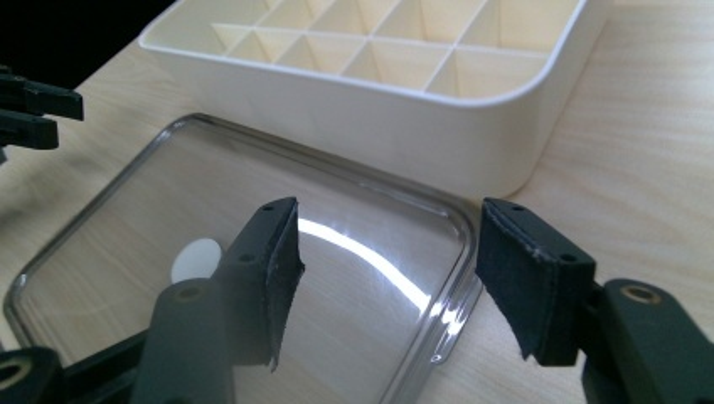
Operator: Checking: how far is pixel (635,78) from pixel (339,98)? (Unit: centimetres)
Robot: 17.9 centimetres
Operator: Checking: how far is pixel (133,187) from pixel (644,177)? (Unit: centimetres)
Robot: 35.3 centimetres
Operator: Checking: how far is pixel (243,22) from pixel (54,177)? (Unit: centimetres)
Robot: 24.3 centimetres
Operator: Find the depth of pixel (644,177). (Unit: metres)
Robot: 0.181 metres
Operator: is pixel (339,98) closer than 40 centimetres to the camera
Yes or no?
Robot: Yes
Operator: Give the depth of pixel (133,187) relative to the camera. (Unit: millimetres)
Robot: 306 millimetres
